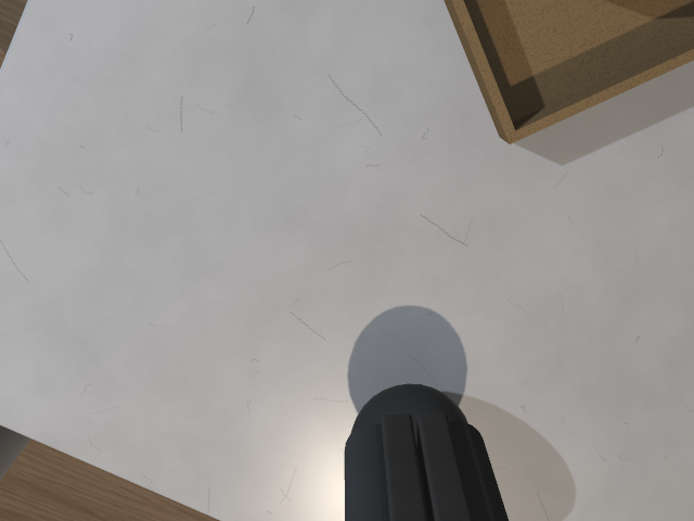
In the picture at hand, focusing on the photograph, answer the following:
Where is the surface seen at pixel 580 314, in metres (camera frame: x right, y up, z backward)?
(0.132, -0.030, -0.427)

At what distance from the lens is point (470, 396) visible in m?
0.442

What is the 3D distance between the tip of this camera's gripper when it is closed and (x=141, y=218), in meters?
0.309

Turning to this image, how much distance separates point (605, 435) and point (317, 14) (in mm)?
291

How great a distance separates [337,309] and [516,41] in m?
0.170

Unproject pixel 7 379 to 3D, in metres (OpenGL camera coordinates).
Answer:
(-0.192, -0.067, -0.435)

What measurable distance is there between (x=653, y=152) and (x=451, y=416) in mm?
175

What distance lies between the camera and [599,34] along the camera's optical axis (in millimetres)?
379

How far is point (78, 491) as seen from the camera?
143.4 centimetres

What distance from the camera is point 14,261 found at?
414mm

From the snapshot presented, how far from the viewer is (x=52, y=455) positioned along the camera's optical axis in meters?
1.410

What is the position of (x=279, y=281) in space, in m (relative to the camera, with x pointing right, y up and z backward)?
(-0.037, -0.012, -0.419)

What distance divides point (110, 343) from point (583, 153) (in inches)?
10.97

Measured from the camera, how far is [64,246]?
1.352ft

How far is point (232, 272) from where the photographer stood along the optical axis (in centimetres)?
41.8

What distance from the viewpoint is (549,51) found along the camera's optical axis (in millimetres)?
381

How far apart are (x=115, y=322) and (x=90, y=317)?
0.045ft

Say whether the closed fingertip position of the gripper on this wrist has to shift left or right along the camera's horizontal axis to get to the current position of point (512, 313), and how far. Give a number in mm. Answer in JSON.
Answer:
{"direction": "right", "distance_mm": 81}

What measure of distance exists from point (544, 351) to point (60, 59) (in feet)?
0.990

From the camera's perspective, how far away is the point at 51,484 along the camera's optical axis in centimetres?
142.9
